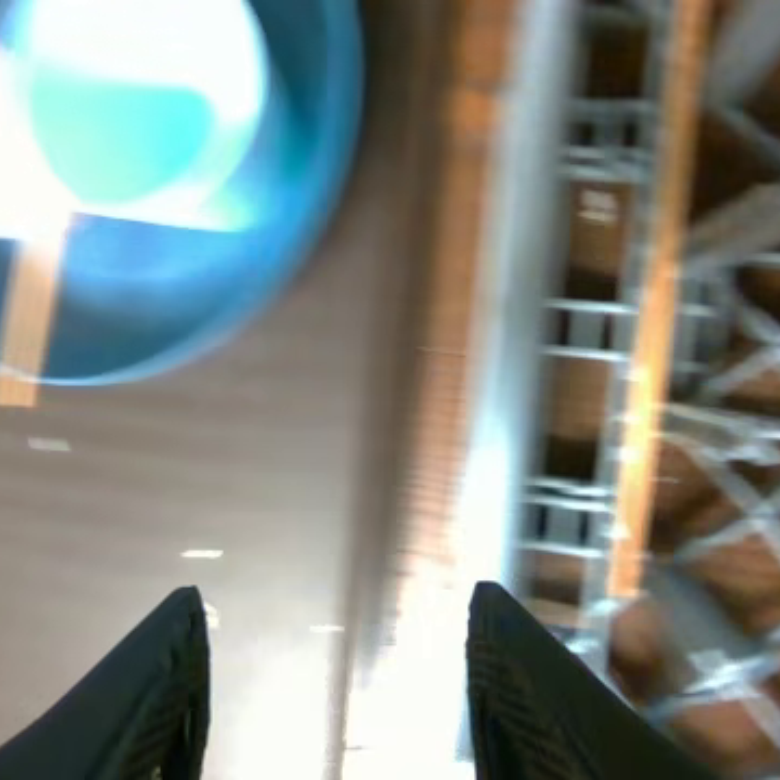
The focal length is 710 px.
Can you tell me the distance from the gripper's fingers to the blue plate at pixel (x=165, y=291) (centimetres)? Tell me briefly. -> The distance separating the blue plate at pixel (x=165, y=291) from the fingertips is 21.6 cm.
